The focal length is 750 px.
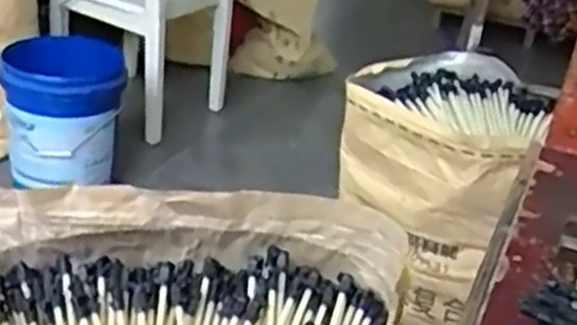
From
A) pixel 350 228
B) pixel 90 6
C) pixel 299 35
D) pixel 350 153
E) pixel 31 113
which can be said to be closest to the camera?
pixel 350 228

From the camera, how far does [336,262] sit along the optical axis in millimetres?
723

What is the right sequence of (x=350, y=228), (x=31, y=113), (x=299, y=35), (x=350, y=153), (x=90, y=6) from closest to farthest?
1. (x=350, y=228)
2. (x=350, y=153)
3. (x=31, y=113)
4. (x=90, y=6)
5. (x=299, y=35)

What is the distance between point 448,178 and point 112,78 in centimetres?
113.4

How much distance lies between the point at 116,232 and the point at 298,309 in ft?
0.606

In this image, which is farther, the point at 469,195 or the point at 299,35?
the point at 299,35

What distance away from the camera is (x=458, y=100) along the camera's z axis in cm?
110.3

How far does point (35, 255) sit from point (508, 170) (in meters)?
0.587

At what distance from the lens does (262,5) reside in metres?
2.793

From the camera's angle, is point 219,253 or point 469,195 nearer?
point 219,253

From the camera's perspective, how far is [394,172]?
1.067m

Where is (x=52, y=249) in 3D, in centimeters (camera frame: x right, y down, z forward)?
(-22.6, 8.3, 71.3)

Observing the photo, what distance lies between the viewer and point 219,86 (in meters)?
2.631

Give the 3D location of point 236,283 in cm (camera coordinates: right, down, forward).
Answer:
(-4.7, 11.1, 68.5)

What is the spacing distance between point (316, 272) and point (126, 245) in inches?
7.48

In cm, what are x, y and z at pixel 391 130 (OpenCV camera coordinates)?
(14.1, -4.4, 103.5)

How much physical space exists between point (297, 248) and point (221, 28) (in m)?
1.874

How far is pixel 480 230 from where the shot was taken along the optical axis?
1032 millimetres

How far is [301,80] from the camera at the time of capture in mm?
2916

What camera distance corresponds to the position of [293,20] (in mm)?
2783

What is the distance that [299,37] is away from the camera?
2.848 m

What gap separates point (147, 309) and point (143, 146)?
193.4 centimetres

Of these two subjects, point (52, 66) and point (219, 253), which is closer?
point (219, 253)
